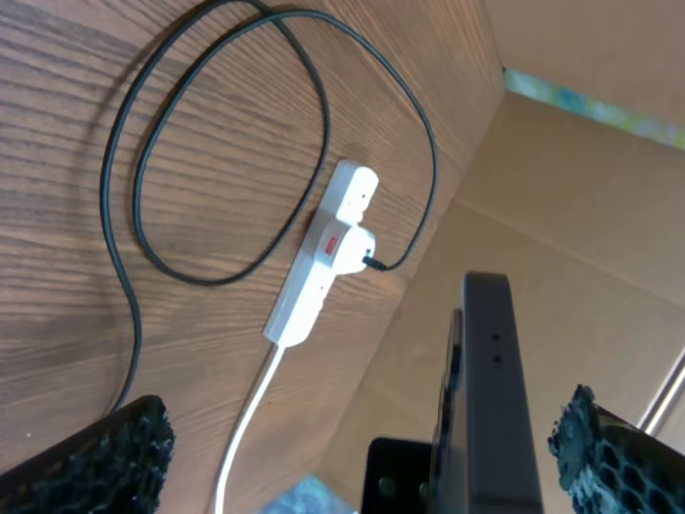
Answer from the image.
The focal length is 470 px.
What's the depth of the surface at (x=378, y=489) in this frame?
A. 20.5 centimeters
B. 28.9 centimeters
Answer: A
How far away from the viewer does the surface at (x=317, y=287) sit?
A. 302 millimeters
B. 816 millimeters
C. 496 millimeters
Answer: C
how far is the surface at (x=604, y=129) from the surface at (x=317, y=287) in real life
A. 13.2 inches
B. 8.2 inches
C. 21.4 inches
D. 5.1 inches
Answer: C
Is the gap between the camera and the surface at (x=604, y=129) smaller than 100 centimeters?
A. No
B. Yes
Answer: B
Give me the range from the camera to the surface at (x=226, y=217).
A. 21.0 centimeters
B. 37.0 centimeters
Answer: B
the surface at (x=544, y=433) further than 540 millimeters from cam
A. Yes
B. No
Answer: A
